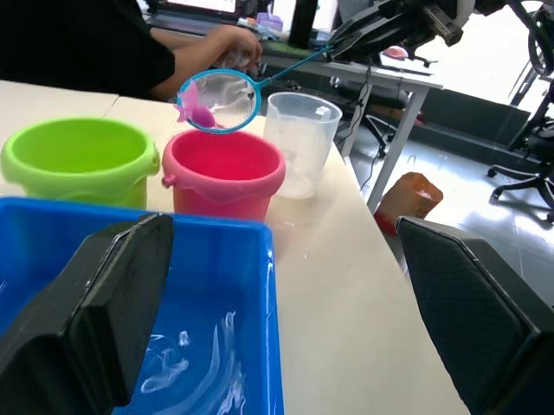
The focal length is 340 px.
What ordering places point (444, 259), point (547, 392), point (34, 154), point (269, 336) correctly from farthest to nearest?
point (34, 154)
point (269, 336)
point (444, 259)
point (547, 392)

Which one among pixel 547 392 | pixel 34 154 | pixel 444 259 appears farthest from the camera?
pixel 34 154

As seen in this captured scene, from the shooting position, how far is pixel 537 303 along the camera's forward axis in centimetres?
5.9

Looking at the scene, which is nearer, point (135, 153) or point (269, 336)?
point (269, 336)

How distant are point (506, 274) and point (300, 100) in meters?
0.388

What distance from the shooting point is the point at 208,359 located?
9.10 inches

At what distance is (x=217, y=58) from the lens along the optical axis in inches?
33.95

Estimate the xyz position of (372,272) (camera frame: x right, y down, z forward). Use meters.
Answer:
(0.104, 0.070, 0.360)

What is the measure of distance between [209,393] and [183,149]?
207 millimetres

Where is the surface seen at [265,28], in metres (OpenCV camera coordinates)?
(-0.034, -0.609, 1.145)

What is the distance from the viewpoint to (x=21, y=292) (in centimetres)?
25.4

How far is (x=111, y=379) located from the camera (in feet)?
0.210

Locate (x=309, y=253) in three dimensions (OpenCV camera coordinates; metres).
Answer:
(0.037, 0.051, 0.370)

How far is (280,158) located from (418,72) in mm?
1036

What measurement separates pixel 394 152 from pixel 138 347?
4.276ft

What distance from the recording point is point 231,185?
0.268 meters

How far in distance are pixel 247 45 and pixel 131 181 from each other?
27.06 inches

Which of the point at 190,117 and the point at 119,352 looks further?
the point at 190,117

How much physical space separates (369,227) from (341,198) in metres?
0.065

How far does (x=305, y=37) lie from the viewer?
1.091 metres

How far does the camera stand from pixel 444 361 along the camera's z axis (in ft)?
0.257

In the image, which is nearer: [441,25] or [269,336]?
[269,336]

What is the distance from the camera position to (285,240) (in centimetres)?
38.3
